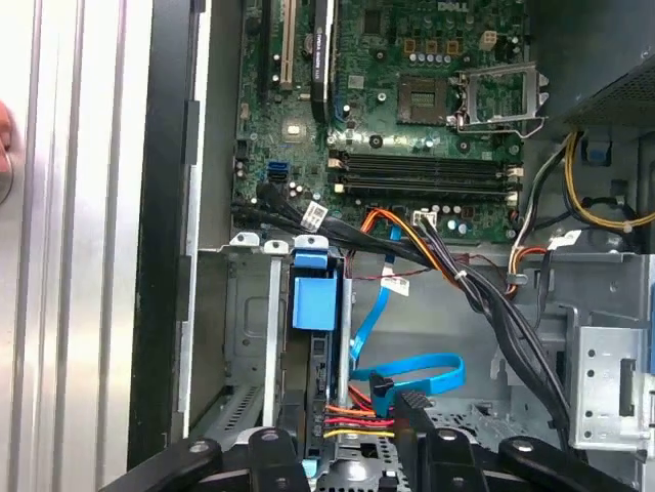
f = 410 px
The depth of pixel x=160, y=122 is 195 millimeters.
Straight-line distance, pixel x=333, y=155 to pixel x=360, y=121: 43 millimeters.
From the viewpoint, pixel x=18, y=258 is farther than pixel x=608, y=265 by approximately 145 millimeters.
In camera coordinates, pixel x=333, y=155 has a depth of 337 millimeters.
